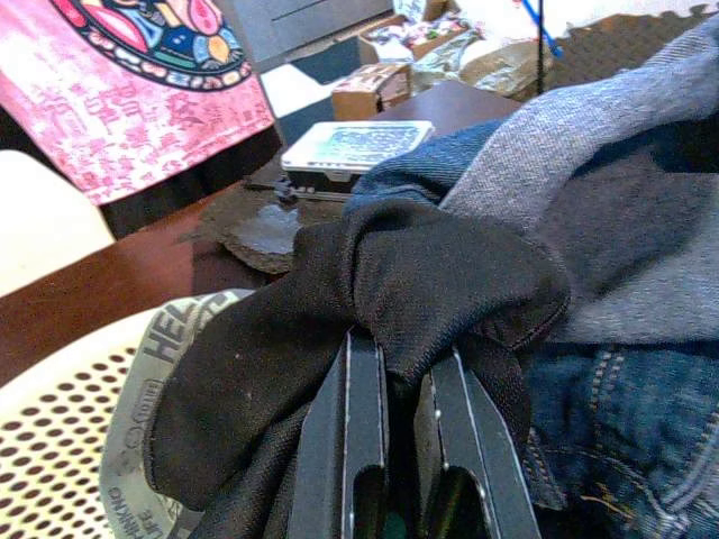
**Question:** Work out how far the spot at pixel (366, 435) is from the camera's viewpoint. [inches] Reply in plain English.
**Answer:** From the lens, the spot at pixel (366, 435) is about 2.7 inches away.

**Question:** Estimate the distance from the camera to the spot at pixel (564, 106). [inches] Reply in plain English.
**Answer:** The z-distance from the camera to the spot at pixel (564, 106) is 5.7 inches.

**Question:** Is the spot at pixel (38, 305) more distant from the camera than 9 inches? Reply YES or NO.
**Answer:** YES

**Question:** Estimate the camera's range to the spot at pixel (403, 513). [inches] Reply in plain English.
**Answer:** From the lens, the spot at pixel (403, 513) is about 3.1 inches away.

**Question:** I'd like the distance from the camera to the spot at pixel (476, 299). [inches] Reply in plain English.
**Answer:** Seen from the camera, the spot at pixel (476, 299) lies at a depth of 3.3 inches.

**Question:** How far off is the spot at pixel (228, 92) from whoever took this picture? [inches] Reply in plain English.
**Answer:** In camera coordinates, the spot at pixel (228, 92) has a depth of 26.9 inches.

